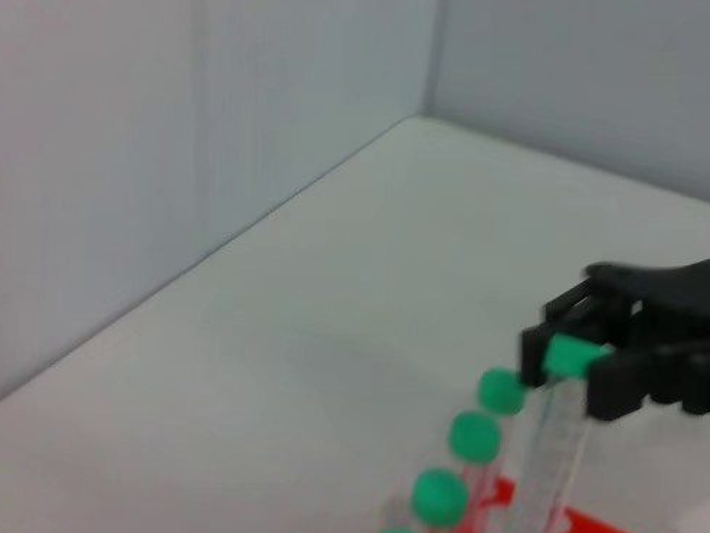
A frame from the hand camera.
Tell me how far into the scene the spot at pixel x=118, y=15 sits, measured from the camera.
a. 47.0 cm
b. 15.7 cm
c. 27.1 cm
a

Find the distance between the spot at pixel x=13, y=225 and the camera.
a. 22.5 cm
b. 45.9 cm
b

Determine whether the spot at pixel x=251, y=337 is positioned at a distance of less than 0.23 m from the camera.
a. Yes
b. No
b

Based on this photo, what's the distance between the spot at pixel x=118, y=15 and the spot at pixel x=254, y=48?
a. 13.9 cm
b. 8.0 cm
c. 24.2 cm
a

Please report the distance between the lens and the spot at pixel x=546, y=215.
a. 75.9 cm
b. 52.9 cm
a

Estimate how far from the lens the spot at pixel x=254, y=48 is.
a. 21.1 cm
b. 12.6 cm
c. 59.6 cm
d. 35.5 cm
c

